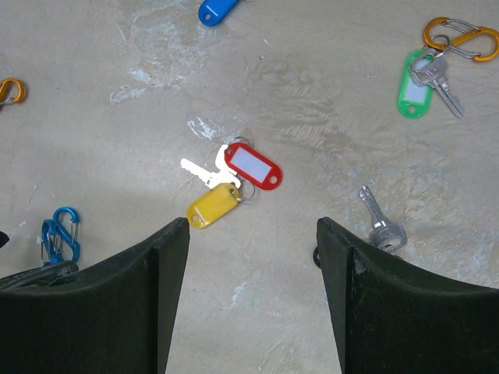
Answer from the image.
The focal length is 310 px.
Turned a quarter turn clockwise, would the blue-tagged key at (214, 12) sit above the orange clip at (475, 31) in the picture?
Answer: Yes.
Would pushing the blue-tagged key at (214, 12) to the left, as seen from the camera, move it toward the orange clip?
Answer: No.
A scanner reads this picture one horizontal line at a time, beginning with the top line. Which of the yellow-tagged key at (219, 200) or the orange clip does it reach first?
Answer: The orange clip.
